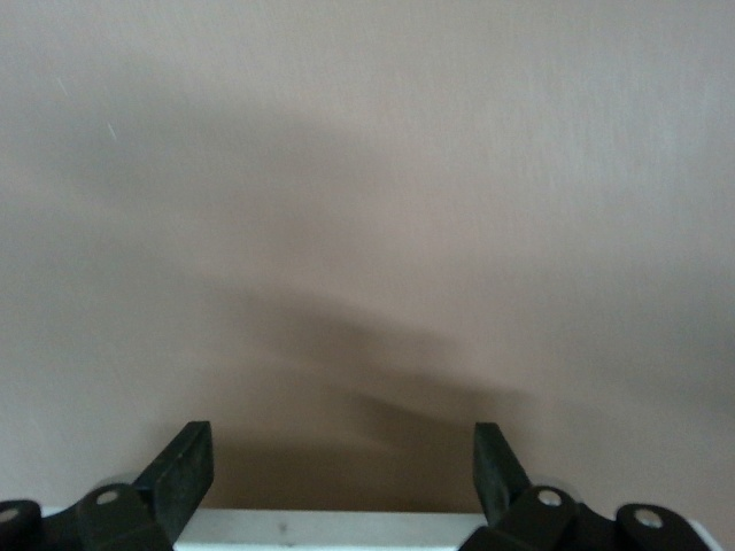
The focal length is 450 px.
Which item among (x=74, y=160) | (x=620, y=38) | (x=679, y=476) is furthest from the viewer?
(x=679, y=476)

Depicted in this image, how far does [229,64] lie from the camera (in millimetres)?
172

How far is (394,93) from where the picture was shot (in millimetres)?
171

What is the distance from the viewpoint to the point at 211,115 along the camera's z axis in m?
0.179

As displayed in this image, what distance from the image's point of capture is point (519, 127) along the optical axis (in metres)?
0.172

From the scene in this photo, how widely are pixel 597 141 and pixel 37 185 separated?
235 millimetres

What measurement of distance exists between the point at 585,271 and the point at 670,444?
10.0 cm

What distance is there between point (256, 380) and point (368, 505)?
0.091 m

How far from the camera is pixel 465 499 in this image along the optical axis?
0.750ft

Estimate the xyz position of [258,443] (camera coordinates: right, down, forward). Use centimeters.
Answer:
(-5.7, 8.3, 22.6)

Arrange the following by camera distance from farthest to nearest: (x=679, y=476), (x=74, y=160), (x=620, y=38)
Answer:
(x=679, y=476), (x=74, y=160), (x=620, y=38)

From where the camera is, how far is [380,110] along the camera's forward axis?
17.4cm

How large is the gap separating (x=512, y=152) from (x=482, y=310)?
6.8 cm

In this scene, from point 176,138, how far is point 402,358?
0.136 m

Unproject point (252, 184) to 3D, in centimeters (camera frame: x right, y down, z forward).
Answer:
(-5.0, -4.0, 18.6)

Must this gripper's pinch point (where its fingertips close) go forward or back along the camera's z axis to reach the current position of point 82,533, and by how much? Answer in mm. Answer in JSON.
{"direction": "back", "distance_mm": 68}

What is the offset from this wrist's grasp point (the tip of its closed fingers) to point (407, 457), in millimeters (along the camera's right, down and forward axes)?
(28, 27, 59)

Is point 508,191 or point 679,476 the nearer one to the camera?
point 508,191

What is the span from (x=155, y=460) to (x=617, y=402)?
19.3 cm

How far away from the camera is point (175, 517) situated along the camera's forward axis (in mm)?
124

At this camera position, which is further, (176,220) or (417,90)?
(176,220)

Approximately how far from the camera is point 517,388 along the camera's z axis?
20.7 centimetres

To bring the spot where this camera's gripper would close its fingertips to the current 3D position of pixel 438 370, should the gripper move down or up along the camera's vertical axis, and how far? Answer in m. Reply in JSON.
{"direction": "up", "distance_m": 0.020}

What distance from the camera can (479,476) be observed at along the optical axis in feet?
0.470

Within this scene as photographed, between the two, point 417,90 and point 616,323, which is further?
point 616,323

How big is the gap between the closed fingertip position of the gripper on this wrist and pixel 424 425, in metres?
0.064

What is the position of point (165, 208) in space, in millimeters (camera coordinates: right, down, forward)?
(-89, -31, 192)
